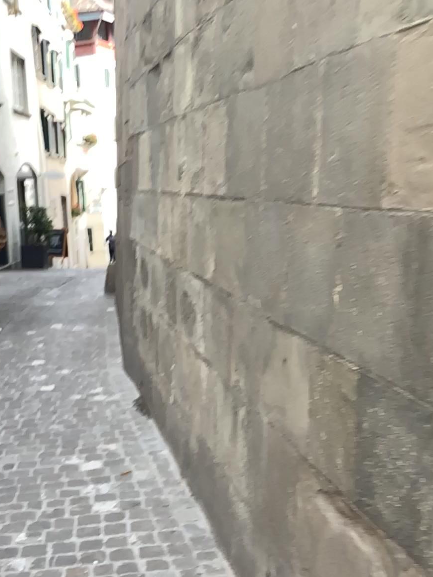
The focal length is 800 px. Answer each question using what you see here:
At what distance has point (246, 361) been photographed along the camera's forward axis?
9.06 ft

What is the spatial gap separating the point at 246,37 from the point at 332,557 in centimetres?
168

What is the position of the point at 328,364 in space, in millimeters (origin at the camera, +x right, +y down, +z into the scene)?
(288, 198, 2064)

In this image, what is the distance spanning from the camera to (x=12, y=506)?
11.6ft

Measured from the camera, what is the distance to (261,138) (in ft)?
8.40

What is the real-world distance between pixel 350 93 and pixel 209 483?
6.55 feet

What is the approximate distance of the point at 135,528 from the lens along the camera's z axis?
3292 millimetres

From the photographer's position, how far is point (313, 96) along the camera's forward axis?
2.11 m

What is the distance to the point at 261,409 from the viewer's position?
2618mm

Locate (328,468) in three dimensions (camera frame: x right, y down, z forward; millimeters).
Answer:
(286, 462, 2034)

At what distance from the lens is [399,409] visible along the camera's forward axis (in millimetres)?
1628

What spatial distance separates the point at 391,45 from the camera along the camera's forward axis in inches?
65.1

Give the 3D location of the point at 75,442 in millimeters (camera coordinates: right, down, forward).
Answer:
(-792, 868, 4403)

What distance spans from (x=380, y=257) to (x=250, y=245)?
999 millimetres

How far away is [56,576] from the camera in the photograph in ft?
9.45
